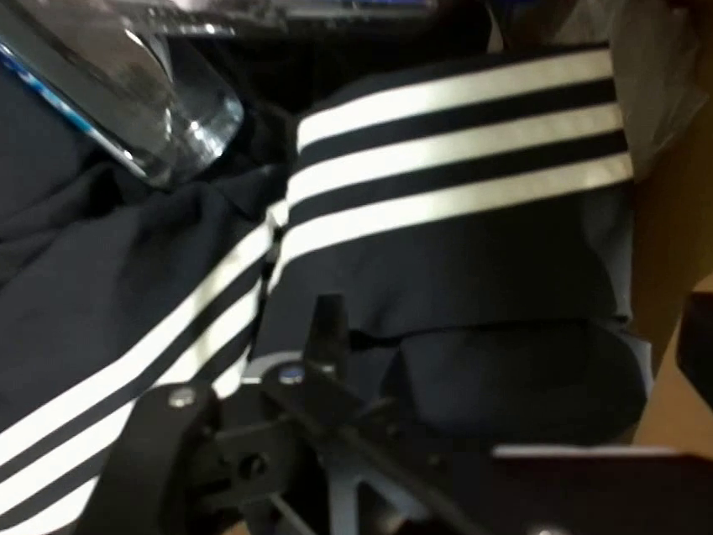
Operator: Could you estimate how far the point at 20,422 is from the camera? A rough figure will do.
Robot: ~264 mm.
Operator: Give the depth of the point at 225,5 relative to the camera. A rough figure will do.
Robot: ~198 mm.
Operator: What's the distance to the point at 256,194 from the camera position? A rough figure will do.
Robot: ~304 mm.
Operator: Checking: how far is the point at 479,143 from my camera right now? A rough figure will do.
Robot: ~219 mm.
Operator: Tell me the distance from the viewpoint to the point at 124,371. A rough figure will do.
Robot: ~284 mm.
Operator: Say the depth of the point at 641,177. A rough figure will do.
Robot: ~284 mm.
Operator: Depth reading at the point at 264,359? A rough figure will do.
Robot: ~267 mm.
